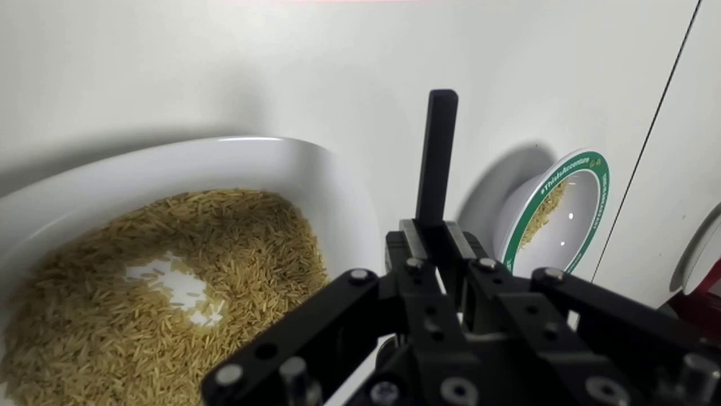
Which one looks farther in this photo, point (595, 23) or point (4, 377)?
point (595, 23)

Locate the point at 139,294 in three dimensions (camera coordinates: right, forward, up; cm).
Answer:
(-11.4, 21.0, -4.7)

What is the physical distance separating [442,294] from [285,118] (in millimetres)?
153

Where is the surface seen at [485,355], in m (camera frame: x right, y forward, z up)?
(0.028, 0.092, -0.034)

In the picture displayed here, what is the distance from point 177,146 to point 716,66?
0.714m

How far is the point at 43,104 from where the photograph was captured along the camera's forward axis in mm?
165

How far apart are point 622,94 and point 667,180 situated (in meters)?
0.295

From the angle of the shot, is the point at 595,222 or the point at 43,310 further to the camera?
the point at 595,222

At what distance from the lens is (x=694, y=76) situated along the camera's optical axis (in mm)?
539

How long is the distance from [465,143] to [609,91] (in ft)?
0.705

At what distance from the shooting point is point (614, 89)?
43.2 centimetres

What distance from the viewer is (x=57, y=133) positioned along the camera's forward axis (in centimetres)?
17.1

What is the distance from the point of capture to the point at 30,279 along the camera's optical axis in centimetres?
17.5

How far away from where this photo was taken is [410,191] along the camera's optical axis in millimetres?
308

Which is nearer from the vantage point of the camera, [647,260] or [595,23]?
[595,23]

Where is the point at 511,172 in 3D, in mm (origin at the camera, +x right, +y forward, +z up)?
(138, 377, 29)

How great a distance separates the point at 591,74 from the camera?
15.49 inches

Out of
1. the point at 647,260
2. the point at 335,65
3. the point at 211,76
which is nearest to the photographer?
the point at 211,76

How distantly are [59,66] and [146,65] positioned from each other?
0.031 metres

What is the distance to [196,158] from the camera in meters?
0.188

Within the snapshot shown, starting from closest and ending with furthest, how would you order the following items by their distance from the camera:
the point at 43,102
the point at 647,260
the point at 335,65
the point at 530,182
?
the point at 43,102, the point at 335,65, the point at 530,182, the point at 647,260

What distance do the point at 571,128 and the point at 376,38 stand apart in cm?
26.5

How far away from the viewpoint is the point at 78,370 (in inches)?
7.83
